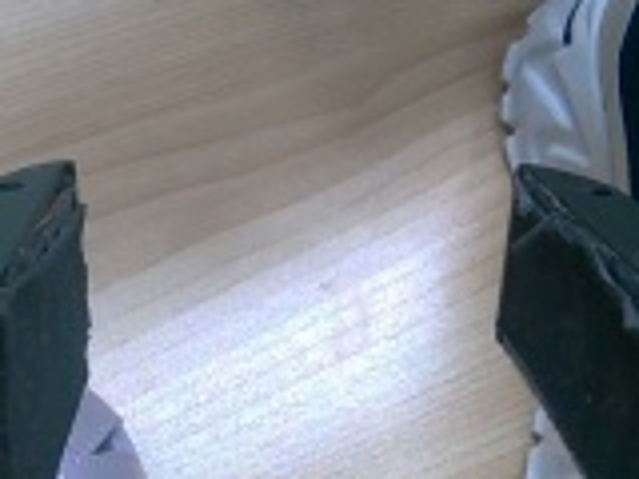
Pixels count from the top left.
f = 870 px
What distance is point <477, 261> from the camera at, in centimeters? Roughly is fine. I'd say 24 cm.
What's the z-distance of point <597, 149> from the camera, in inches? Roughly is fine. I'd estimate 9 in.
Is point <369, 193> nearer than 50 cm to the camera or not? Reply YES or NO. YES
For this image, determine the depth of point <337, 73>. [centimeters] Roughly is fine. About 26 cm.
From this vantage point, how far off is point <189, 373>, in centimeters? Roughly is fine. Somewhere near 20 cm.
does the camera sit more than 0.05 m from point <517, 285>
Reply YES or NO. YES
